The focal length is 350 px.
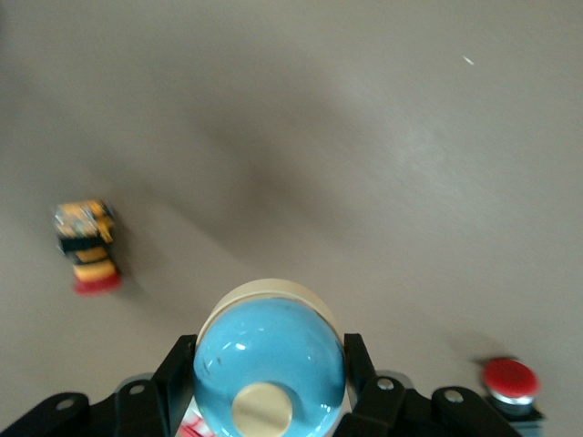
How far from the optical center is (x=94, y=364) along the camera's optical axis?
0.36 m

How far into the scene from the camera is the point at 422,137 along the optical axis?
0.26 m

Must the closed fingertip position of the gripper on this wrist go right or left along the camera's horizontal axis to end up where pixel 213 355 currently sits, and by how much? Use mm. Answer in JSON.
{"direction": "left", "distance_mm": 18}

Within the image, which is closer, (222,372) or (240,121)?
(222,372)

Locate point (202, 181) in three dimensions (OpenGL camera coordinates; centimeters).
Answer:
(-7.5, 3.2, -29.2)

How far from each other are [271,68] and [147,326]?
26.0 centimetres

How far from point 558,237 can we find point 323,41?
23.1 cm

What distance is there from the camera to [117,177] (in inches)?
11.85

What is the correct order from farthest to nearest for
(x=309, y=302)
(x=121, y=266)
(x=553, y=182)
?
(x=121, y=266), (x=553, y=182), (x=309, y=302)

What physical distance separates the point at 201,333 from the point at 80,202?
0.778 feet

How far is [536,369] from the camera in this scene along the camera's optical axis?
0.976 feet

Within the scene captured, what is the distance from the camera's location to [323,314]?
0.462 ft

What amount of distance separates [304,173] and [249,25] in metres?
0.12

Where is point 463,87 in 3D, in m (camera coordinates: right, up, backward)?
(0.121, 0.095, -0.250)

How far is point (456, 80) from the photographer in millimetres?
249

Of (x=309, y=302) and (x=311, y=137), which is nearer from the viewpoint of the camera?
(x=309, y=302)

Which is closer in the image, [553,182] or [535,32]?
[535,32]

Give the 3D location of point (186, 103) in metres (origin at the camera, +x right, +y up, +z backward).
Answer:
(-0.085, 0.092, -0.278)

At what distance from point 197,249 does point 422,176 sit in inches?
7.74

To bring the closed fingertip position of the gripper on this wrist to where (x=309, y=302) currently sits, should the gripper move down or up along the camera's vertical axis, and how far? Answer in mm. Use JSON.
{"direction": "up", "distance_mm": 27}

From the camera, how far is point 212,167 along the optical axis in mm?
288

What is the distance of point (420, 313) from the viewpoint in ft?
0.98

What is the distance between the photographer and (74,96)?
28.7 cm

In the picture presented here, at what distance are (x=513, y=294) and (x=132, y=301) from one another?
33.5 centimetres

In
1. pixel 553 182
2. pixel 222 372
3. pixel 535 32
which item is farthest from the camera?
pixel 553 182

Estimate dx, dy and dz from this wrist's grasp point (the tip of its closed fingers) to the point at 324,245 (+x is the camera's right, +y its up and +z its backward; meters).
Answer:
(0.037, 0.039, -0.130)

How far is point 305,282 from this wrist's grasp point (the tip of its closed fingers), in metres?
0.14
